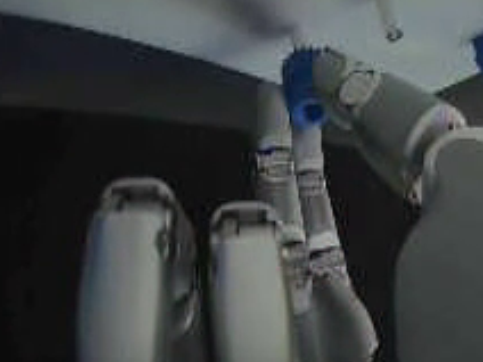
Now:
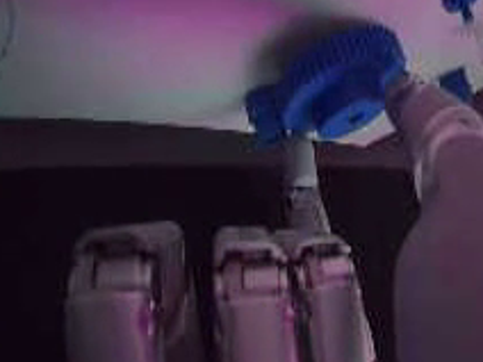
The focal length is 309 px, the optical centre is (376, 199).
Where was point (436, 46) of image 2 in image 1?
out of view
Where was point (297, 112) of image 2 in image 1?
moved
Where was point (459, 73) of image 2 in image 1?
out of view
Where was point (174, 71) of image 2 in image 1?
out of view
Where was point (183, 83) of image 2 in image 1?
out of view
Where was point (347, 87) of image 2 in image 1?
moved
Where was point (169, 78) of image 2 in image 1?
out of view
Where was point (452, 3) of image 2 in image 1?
out of view
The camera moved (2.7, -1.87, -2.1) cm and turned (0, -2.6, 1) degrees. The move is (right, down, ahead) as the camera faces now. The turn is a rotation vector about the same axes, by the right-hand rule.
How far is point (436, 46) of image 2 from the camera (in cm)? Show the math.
Match in image 1: out of view, so can't triangulate
Depth: about 16.1 cm
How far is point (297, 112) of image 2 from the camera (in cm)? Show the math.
Match in image 1: it moved, so can't triangulate
Depth: about 13.2 cm
